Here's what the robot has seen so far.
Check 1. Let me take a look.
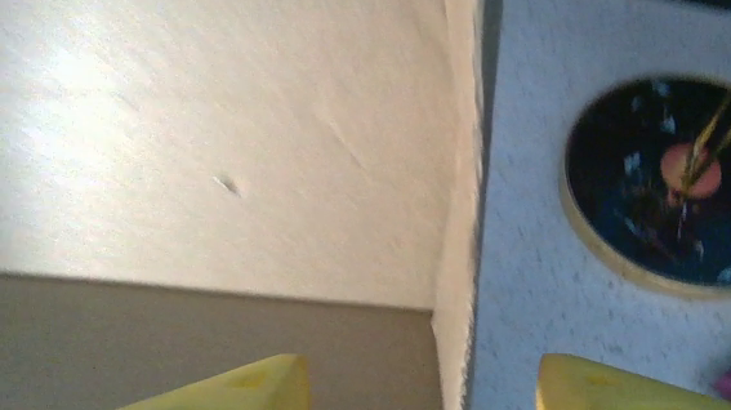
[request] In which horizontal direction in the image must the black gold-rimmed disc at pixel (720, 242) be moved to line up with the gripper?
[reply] Left.
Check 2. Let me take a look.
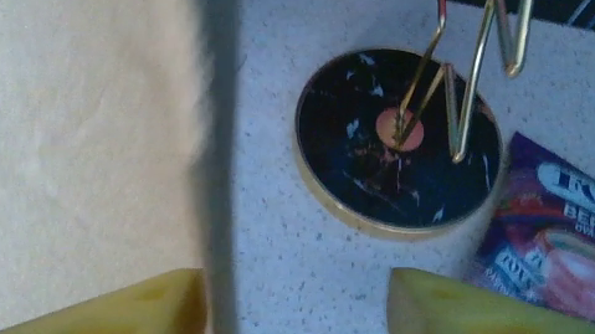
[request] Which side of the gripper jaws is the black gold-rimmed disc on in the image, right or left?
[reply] Right.
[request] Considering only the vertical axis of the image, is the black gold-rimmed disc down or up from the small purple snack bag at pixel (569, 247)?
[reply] Up.
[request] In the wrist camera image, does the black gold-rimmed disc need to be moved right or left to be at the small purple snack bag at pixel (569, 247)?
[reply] Right.
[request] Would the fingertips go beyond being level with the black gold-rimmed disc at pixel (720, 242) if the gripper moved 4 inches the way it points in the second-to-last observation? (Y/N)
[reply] N.
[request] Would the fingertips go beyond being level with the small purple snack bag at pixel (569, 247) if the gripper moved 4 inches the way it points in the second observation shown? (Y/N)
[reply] N.
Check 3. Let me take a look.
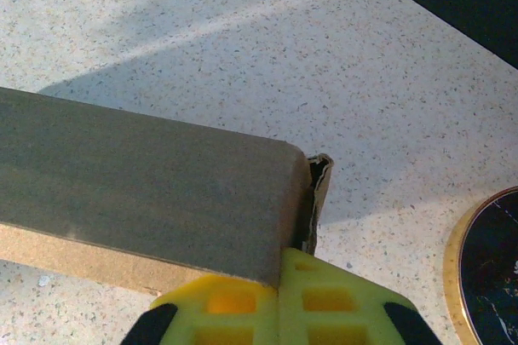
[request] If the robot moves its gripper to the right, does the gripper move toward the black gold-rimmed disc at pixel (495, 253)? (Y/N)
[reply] Y.
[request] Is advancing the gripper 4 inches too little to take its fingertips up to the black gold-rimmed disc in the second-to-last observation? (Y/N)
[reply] Y.
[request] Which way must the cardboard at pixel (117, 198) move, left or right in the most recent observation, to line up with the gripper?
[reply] Right.
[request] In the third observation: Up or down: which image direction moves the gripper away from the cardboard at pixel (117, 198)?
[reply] Down.
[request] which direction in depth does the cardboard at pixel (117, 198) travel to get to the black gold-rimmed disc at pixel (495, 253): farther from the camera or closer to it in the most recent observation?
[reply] Farther.
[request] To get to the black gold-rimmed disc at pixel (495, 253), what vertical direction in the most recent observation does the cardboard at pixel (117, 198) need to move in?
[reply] Down.
